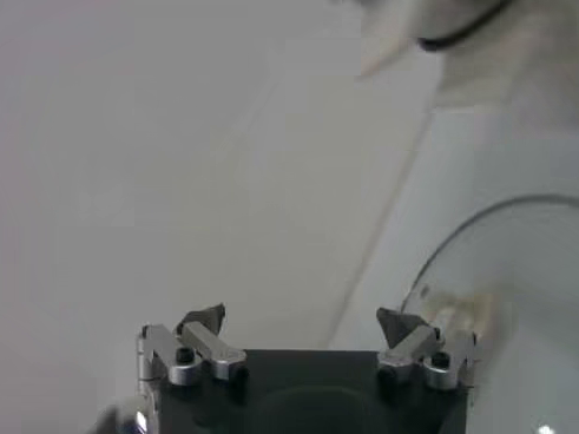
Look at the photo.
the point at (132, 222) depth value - 55.6 centimetres
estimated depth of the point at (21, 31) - 49.8 centimetres
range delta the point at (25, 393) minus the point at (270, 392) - 44.9 centimetres
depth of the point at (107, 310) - 57.7 centimetres
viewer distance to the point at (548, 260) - 27.7 centimetres
